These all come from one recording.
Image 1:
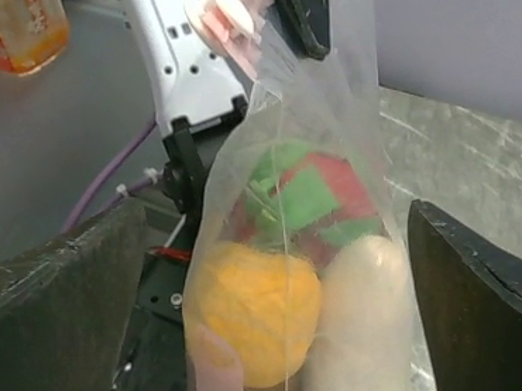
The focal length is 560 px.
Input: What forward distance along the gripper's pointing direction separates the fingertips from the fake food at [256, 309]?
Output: 0.8 cm
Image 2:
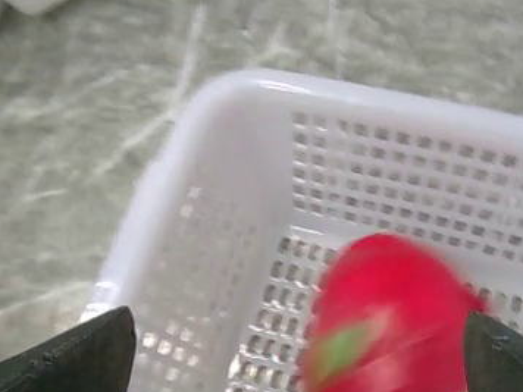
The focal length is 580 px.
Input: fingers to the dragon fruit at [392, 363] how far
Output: 11.3 cm
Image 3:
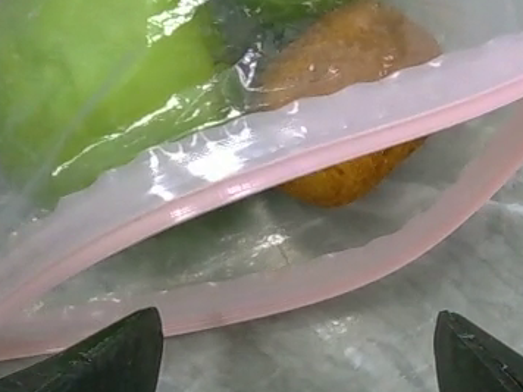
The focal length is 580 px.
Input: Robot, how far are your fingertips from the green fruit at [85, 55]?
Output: 8.8 cm
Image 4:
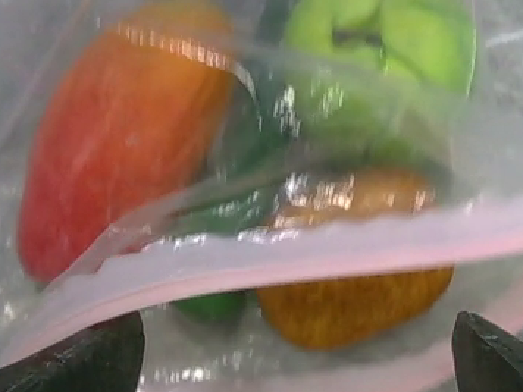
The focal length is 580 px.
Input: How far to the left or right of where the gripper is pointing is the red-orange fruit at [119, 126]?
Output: Left by 5.6 cm
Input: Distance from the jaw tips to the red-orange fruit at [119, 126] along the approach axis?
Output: 6.4 cm
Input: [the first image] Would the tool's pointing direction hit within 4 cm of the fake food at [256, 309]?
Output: No
